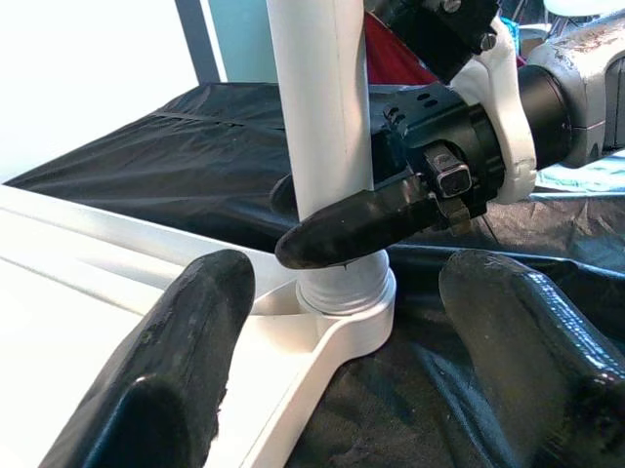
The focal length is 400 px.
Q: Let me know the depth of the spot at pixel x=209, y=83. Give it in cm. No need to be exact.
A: Around 75 cm.
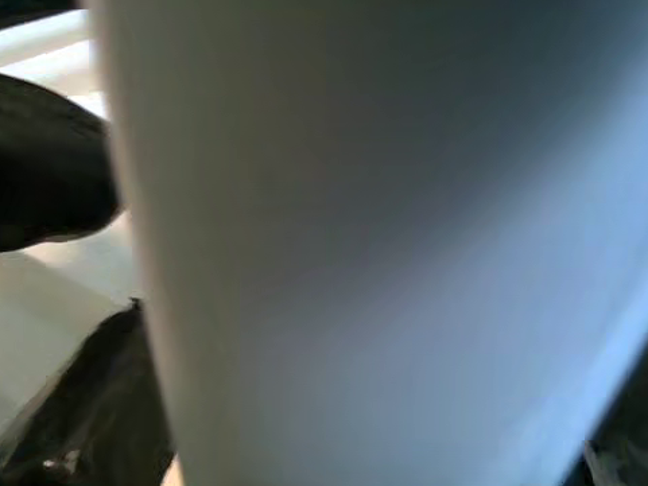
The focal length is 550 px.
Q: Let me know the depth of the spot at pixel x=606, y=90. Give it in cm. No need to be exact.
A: Around 4 cm.
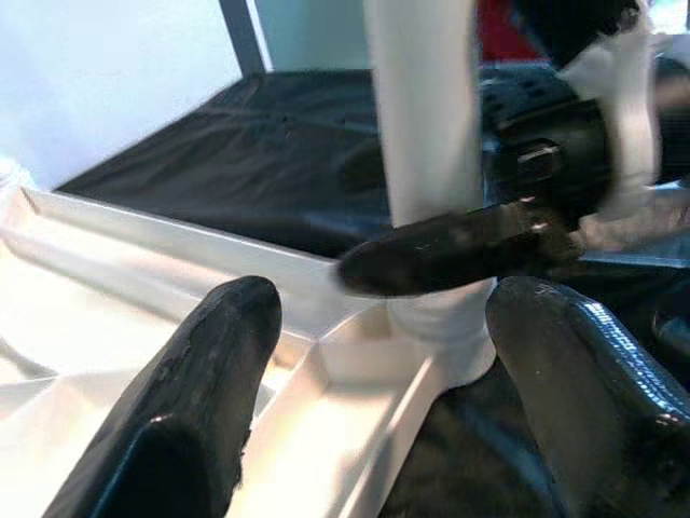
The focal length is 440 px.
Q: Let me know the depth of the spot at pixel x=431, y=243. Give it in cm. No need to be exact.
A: Around 15 cm.
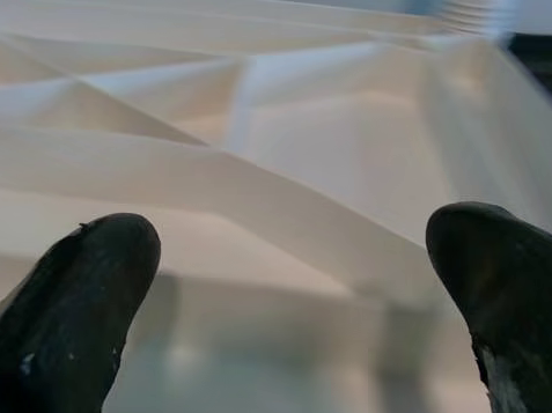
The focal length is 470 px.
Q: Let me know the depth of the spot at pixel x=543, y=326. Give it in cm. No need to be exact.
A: Around 7 cm.
